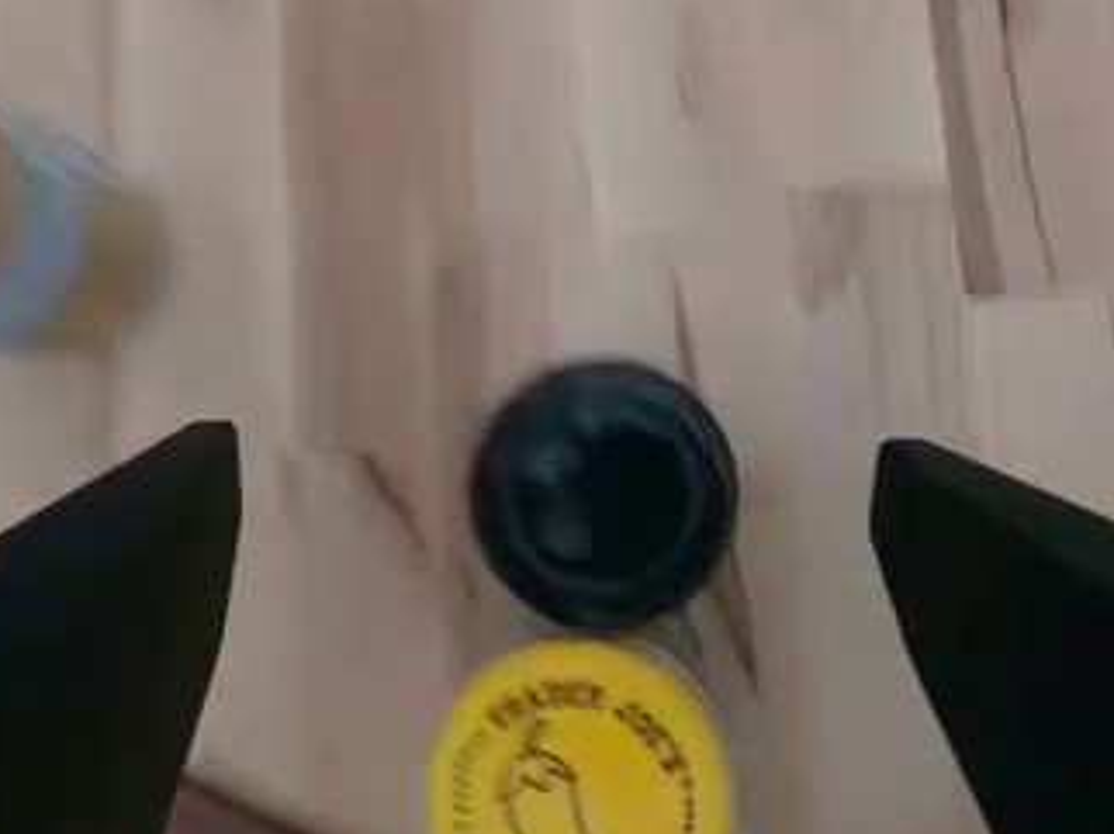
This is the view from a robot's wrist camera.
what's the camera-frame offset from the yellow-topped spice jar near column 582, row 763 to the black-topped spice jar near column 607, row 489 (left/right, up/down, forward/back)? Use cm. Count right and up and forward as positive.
(0.5, 4.1, 0.8)
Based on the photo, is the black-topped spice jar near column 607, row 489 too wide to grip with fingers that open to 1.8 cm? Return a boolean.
True
